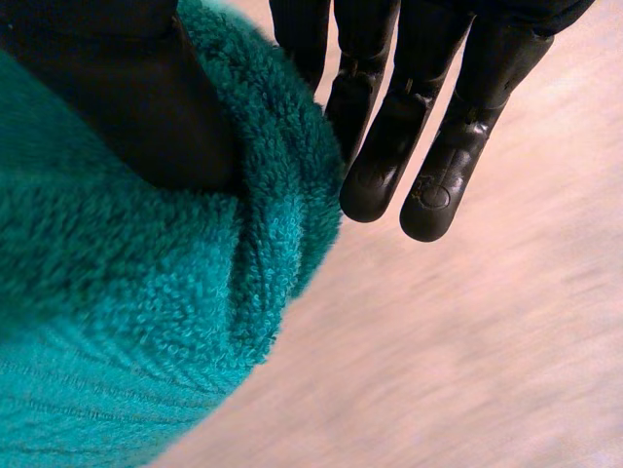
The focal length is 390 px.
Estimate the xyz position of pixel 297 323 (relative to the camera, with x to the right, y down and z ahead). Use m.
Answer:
(-0.014, 0.124, 0.515)

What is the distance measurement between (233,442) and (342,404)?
14.7cm

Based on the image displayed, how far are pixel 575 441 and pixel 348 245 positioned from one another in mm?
418

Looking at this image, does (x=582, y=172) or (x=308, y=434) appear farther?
(x=582, y=172)

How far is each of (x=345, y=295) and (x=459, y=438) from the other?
24.6cm

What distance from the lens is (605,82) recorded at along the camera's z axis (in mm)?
618

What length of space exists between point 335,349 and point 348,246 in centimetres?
14.1

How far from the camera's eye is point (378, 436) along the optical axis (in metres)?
0.503

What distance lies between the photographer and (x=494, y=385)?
53.0cm

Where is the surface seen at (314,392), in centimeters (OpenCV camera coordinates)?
(0.9, 21.2, 50.3)

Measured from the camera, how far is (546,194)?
0.584 metres

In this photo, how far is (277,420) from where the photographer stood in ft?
1.619

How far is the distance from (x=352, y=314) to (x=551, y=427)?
321 mm

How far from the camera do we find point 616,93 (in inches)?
24.31

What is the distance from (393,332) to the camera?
52.6cm

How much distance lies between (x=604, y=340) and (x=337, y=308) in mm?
402

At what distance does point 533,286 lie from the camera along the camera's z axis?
0.559 metres

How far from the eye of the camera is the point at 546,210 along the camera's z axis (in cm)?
58.0

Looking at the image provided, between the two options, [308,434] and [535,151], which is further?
[535,151]

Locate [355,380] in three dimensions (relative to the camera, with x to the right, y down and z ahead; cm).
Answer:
(6.4, 20.0, 51.1)
